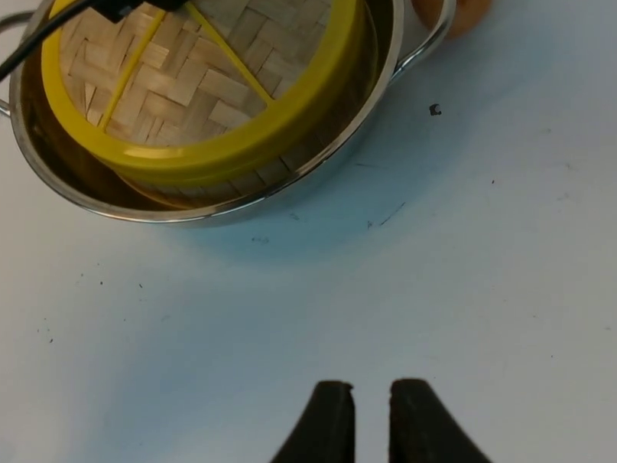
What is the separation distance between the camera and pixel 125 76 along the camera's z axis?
17.15 inches

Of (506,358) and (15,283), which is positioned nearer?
(506,358)

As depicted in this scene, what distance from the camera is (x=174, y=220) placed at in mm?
410

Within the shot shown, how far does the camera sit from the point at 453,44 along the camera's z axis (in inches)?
19.82

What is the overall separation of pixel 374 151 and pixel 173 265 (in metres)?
0.160

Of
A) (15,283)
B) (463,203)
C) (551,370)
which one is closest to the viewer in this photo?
(551,370)

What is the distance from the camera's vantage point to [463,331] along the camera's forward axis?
417mm

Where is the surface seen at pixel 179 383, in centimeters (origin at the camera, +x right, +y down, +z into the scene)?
(-8.3, 9.8, 45.0)

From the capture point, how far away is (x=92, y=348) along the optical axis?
1.562ft

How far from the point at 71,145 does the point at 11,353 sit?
0.150 metres

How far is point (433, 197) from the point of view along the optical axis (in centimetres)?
45.8

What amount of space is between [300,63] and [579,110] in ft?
0.631

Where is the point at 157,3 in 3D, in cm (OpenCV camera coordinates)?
(-8.8, -13.3, 41.7)

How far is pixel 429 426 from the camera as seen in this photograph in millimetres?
95

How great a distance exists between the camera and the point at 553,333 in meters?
0.404

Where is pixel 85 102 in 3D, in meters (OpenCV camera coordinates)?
(-0.139, -0.080, 0.445)

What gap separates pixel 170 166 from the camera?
41.7 cm

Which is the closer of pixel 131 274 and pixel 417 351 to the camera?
pixel 417 351

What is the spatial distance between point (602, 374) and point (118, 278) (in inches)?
12.66

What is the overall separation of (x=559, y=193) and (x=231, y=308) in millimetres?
226

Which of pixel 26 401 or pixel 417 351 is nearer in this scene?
pixel 417 351

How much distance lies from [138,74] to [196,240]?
119 mm

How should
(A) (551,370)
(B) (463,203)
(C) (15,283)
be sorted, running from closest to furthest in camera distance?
(A) (551,370), (B) (463,203), (C) (15,283)
